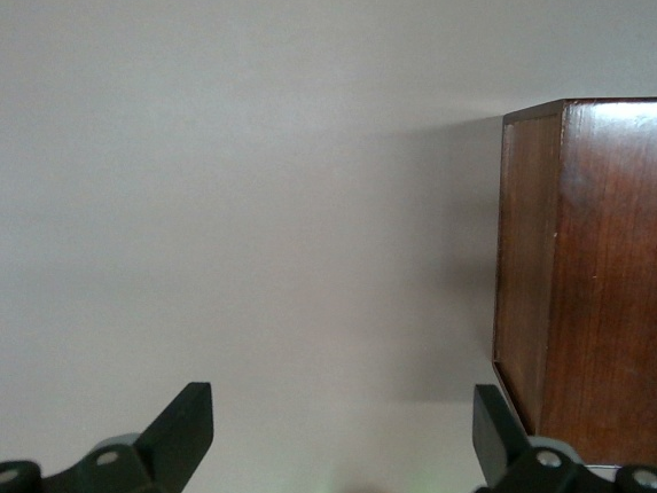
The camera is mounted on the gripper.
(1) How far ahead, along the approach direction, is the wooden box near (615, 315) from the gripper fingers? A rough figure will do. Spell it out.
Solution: Twenty-three centimetres
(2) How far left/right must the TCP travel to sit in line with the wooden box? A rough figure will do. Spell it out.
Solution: Right: twenty-three centimetres
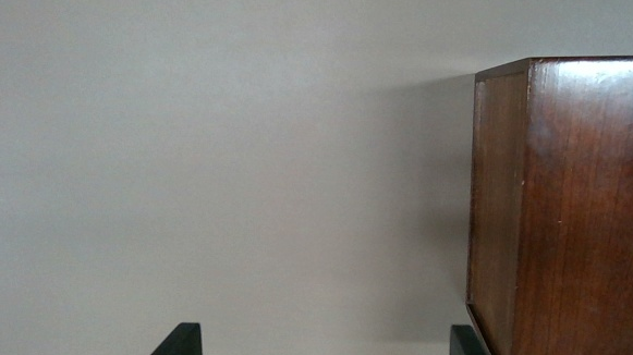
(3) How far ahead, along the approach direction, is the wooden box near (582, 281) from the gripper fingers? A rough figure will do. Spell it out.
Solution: Twenty-four centimetres
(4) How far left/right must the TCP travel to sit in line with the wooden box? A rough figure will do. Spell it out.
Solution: Right: twenty-three centimetres
